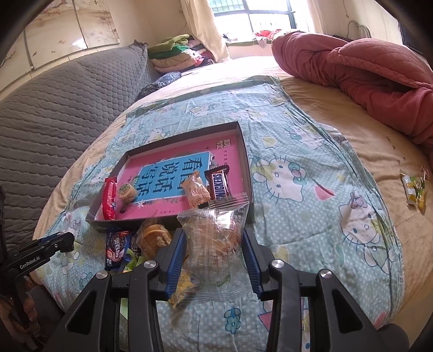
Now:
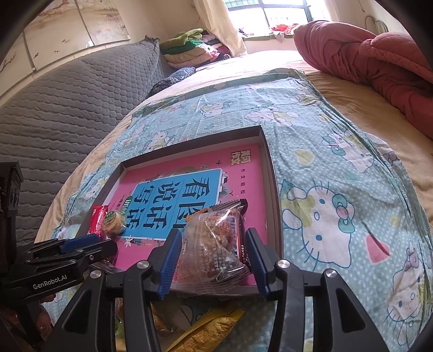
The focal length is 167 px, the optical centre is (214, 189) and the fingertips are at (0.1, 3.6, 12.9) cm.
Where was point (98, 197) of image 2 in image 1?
[109, 178]
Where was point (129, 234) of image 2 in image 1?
[141, 199]
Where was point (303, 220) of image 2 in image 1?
[267, 177]
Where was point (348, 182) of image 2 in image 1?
[300, 155]
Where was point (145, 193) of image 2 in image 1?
[151, 171]
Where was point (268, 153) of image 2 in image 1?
[242, 141]
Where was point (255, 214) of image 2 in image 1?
[234, 174]
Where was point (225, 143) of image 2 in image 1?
[211, 135]
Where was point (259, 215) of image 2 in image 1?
[237, 175]
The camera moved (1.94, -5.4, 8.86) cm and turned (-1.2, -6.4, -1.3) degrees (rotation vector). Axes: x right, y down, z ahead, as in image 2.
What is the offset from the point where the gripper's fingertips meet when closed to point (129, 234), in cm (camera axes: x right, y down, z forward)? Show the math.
Match in image 1: (141, 199)
Lens distortion: too large to triangulate
Depth ≈ 21.0 cm
Right of the camera ≈ -12.1 cm
Down from the camera ≈ 6.3 cm
Offset = (right, down, depth) − fingertips = (-12.1, 6.3, 21.0) − (0.1, 3.6, 12.9) = (-12.2, 2.7, 8.1) cm
Is that point where the fingertips would close? no
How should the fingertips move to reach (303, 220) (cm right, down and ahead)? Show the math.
Match in image 1: (267, 177)
Lens distortion: too large to triangulate
Depth ≈ 15.2 cm
Right of the camera ≈ 9.1 cm
Down from the camera ≈ 3.2 cm
Offset = (right, down, depth) − fingertips = (9.1, 3.2, 15.2) − (0.1, 3.6, 12.9) = (9.0, -0.4, 2.3) cm
Is that point where the fingertips would close? no
